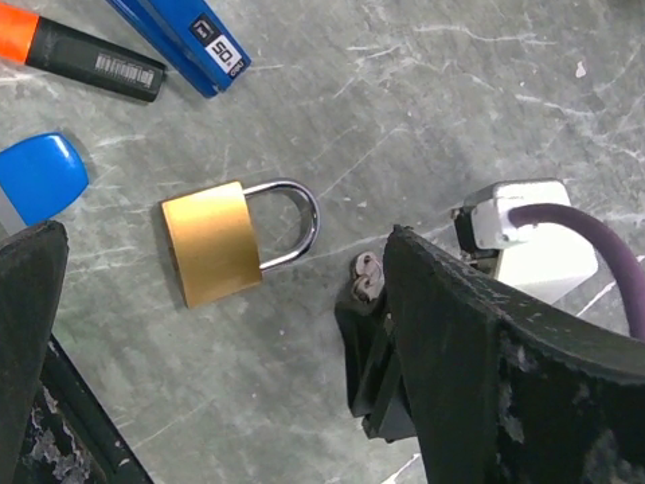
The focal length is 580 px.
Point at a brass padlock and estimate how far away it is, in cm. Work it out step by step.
Location: (222, 269)
Endpoints: (232, 183), (260, 283)
Apparent size = sqrt((260 - 232)^2 + (283 - 183)^2) = 104 px
True size: about 6.5 cm
Distance from the camera = focal length * true size / apparent size = 580 * 6.5 / 104 = 36.2 cm
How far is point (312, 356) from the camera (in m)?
0.395
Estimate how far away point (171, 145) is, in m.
0.351
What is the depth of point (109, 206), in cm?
34.1
